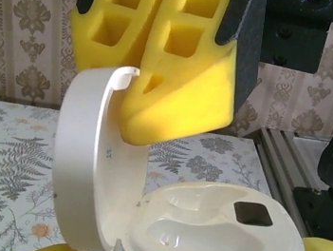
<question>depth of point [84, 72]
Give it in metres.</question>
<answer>0.088</answer>
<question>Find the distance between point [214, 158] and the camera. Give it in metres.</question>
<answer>0.626</answer>
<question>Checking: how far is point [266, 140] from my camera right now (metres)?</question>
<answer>0.708</answer>
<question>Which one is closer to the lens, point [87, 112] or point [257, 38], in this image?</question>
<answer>point [87, 112]</answer>
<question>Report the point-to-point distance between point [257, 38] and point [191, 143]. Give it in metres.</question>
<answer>0.544</answer>
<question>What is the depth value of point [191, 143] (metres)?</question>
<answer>0.659</answer>
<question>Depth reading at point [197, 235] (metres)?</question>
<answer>0.086</answer>
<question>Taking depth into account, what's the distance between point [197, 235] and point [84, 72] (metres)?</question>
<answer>0.046</answer>
